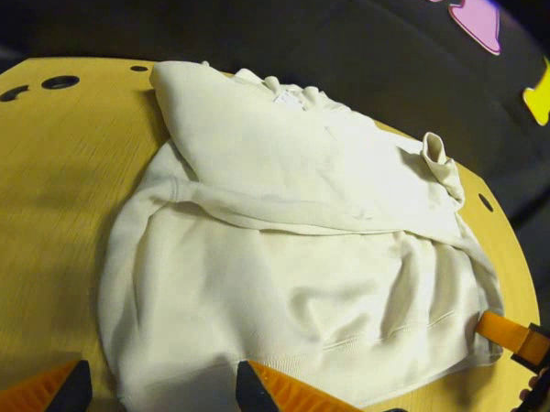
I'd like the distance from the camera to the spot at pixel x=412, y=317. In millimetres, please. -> It's about 209 millimetres away.
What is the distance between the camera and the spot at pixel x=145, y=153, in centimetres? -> The spot at pixel x=145, y=153 sits about 24.1 centimetres away.
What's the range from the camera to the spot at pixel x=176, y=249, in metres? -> The camera is 0.183 metres from the spot at pixel x=176, y=249.
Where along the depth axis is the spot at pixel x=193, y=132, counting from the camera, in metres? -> 0.247 metres.
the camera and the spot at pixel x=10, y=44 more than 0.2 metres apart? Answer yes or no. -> Yes
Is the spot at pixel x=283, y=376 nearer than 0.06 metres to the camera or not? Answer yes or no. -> No
